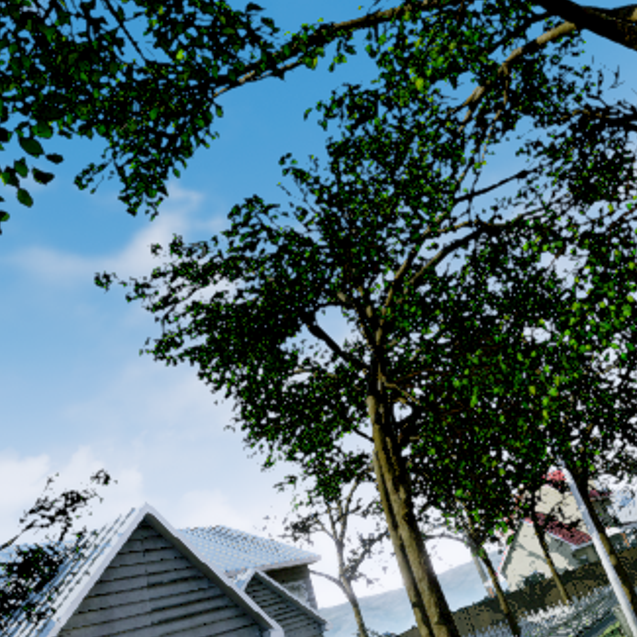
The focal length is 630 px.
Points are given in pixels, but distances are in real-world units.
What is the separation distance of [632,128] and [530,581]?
48370mm

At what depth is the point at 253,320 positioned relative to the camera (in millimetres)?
15583

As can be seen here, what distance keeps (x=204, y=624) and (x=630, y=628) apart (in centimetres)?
1398

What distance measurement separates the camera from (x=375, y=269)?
1110 centimetres

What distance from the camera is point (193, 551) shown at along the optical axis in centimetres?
1563

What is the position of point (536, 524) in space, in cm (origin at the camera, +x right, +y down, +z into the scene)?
(1267, 1159, 3566)

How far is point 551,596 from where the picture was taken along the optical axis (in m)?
43.8

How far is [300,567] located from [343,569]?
14.2m

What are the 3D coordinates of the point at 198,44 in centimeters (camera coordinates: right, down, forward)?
(-105, -254, 572)

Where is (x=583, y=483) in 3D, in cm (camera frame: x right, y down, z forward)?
(1107, 669, 2534)

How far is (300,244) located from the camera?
9.90 metres

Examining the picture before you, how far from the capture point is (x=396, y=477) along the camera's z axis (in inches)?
609

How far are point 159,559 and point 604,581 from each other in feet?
122

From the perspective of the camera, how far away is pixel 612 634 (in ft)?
75.2

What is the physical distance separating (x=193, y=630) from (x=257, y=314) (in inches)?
280

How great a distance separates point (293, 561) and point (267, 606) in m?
5.46

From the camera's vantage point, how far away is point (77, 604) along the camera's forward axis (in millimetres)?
13164

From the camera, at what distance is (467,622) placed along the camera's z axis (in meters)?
47.4
